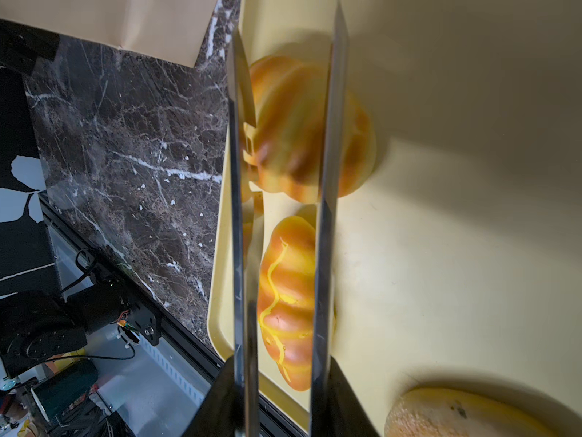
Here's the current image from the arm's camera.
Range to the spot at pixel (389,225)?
about 15.1 centimeters
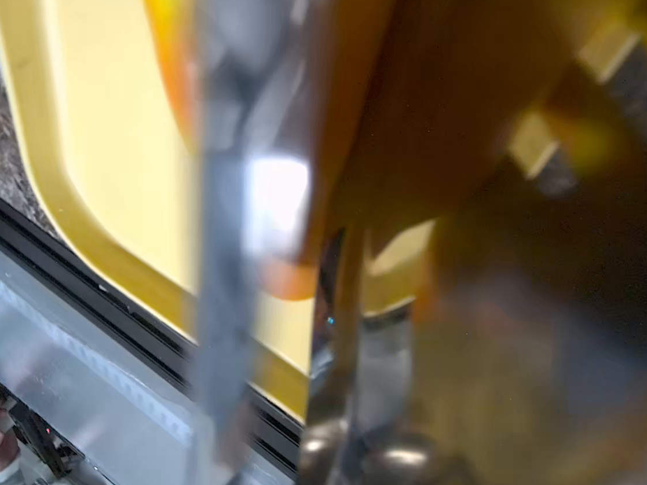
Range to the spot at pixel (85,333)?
about 22.9 centimeters
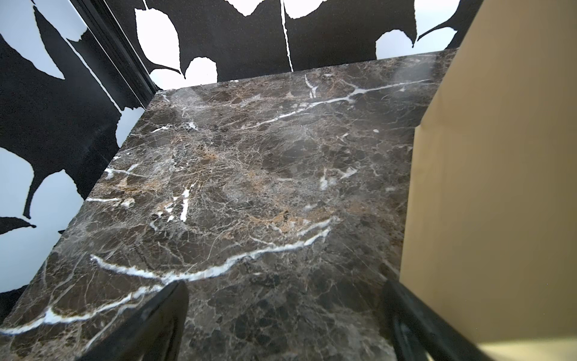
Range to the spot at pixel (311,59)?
about 37.9 centimeters
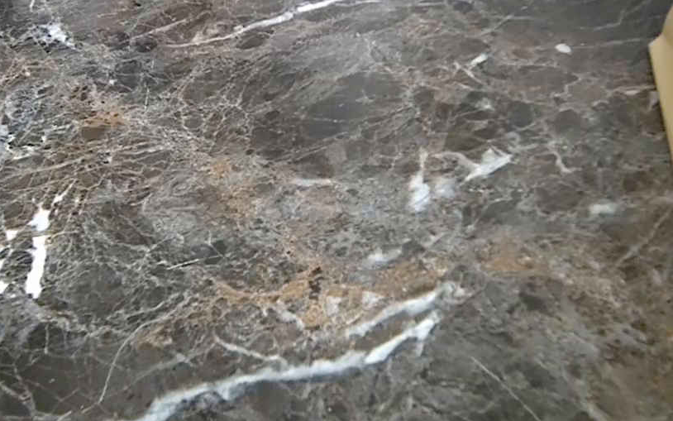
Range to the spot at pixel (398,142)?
about 22.5 centimeters
